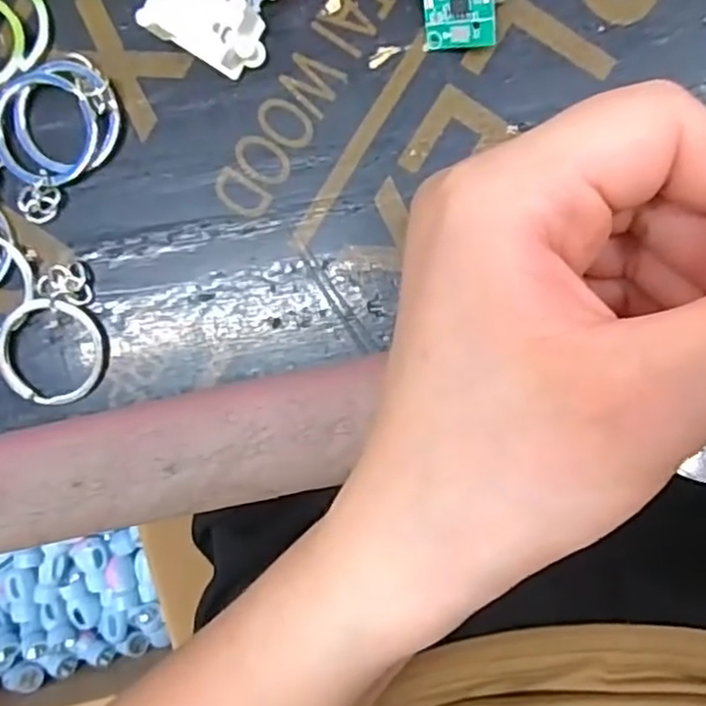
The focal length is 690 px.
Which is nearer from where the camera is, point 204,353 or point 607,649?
point 204,353

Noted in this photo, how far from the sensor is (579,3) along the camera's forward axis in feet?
0.601

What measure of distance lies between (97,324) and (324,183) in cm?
7.5

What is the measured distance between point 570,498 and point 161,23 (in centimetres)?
15.5

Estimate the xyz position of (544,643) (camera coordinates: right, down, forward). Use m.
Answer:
(0.069, 0.104, 0.240)

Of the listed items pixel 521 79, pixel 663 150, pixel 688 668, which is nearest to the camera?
pixel 663 150

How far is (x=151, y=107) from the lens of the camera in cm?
19.9

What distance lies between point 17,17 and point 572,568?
244 mm

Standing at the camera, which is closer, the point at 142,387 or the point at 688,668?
the point at 142,387

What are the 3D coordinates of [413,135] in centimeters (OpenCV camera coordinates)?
(1.8, -6.0, 19.1)

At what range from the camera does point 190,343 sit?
20.0 centimetres

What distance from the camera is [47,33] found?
20.0 cm

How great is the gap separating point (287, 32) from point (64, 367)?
0.112 meters

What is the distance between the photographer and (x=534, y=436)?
0.380 ft

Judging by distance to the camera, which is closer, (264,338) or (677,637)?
(264,338)

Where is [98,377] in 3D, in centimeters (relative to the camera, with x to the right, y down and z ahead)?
(-7.1, 0.7, 20.3)

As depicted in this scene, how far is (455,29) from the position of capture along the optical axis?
0.598ft

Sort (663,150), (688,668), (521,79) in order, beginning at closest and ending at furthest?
(663,150) → (521,79) → (688,668)

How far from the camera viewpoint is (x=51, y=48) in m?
0.200

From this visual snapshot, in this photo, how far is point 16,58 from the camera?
0.657 feet

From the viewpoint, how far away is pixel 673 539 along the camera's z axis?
237mm

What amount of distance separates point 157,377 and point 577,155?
13.3cm

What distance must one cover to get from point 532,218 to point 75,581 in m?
0.887
